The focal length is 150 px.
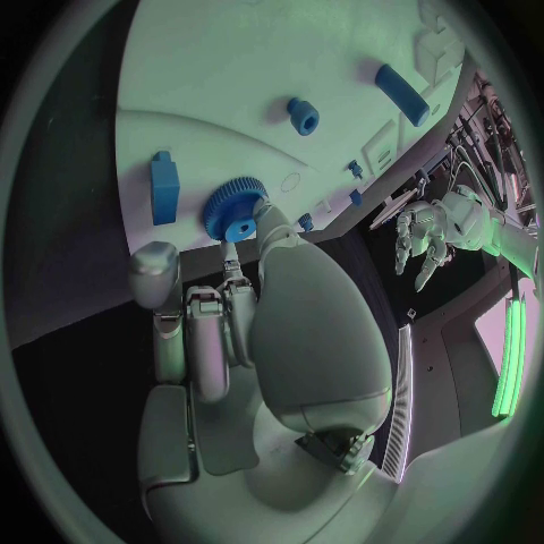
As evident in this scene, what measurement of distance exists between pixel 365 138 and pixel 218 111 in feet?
0.558

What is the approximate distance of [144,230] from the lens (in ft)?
0.297

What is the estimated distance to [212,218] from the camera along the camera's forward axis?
0.367 feet

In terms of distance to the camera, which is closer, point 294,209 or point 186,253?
point 186,253

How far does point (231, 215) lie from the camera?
0.114 metres

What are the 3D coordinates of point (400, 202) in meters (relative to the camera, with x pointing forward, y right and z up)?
(1.048, 1.243, 0.517)

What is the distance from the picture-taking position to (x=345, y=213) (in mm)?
369

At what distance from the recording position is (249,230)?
5.37 inches

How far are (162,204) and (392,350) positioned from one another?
228.3cm

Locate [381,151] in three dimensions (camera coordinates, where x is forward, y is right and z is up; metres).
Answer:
(0.149, 0.155, 0.131)

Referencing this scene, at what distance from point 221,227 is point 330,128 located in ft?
0.357

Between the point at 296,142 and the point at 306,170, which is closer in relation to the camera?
the point at 296,142

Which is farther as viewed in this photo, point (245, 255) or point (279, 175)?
point (245, 255)

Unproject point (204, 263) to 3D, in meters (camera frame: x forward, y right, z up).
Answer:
(0.204, -0.088, 0.009)

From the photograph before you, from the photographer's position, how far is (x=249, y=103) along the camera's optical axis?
2.13 inches

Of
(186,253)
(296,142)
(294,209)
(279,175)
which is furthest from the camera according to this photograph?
(294,209)

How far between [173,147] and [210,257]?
0.145m

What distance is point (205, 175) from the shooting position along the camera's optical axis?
8.9 centimetres

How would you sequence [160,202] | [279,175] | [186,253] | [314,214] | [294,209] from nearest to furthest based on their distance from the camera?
[160,202], [279,175], [186,253], [294,209], [314,214]

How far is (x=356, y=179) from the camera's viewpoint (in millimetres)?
215

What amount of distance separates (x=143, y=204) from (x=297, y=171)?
131 millimetres

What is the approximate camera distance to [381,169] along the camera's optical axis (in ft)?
0.663

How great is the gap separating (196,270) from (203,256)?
0.110ft
